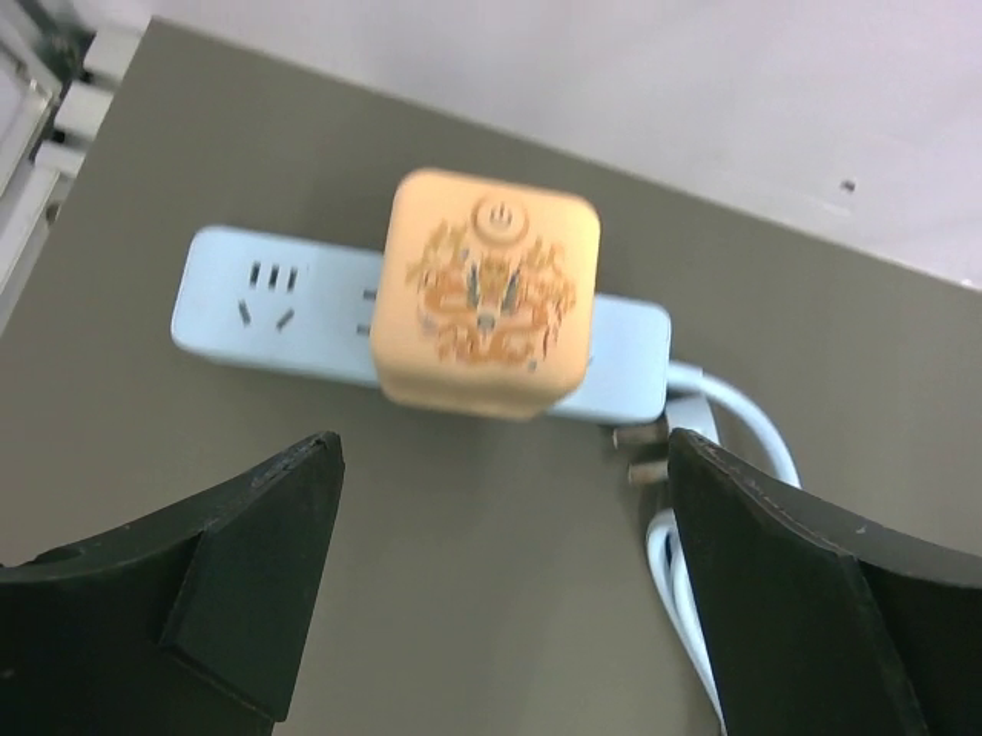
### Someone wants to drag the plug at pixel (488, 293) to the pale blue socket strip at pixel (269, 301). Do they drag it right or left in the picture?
left

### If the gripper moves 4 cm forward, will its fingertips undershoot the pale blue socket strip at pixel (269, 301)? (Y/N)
Y

